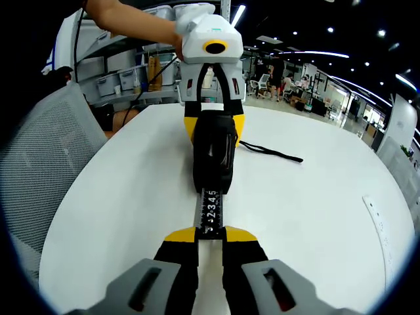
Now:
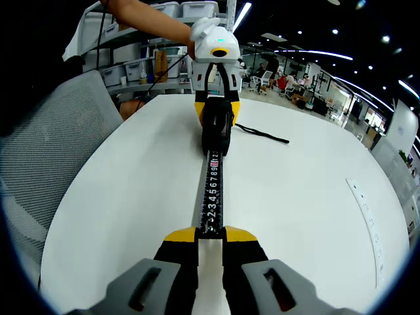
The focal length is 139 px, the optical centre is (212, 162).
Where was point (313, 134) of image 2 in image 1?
[323, 144]
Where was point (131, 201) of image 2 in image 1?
[113, 252]
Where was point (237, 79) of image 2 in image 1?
[240, 85]
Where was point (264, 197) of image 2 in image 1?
[278, 243]
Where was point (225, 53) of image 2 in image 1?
[223, 48]
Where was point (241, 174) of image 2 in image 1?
[249, 214]
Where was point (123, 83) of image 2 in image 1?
[117, 92]
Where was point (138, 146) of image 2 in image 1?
[121, 174]
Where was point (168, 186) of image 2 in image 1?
[155, 235]
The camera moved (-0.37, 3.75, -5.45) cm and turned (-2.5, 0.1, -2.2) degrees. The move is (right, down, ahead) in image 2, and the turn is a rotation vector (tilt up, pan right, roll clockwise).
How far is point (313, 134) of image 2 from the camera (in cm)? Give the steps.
Same point in image 1: (323, 144)
Lens distortion: too large to triangulate
Depth by eye: about 36.4 cm
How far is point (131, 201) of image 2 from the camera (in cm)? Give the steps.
Same point in image 1: (113, 252)
Lens distortion: too large to triangulate
Depth by eye: about 15.6 cm
